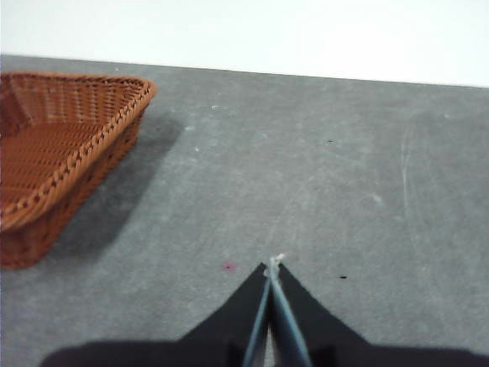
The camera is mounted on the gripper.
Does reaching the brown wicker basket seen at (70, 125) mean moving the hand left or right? left
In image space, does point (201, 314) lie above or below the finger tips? below
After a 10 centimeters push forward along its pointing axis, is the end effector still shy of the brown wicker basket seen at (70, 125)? yes
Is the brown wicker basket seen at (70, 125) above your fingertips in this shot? yes
